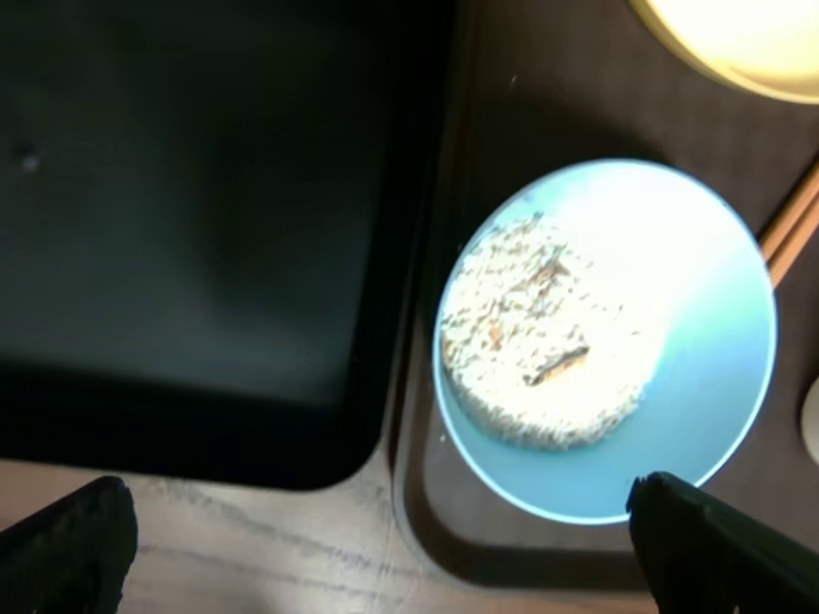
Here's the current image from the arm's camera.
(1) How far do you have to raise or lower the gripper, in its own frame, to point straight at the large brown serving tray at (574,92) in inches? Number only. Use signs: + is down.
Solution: -2.1
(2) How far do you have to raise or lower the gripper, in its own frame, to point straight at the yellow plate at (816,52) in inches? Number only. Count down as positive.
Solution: -2.7
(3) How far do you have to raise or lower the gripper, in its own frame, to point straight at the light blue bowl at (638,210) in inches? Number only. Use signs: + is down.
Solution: -0.5
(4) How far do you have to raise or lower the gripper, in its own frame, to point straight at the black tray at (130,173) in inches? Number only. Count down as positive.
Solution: -1.1
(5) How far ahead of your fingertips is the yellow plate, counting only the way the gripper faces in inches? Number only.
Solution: 7.1
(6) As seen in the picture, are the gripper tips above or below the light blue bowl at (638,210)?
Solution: below
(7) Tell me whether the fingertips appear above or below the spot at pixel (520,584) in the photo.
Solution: above
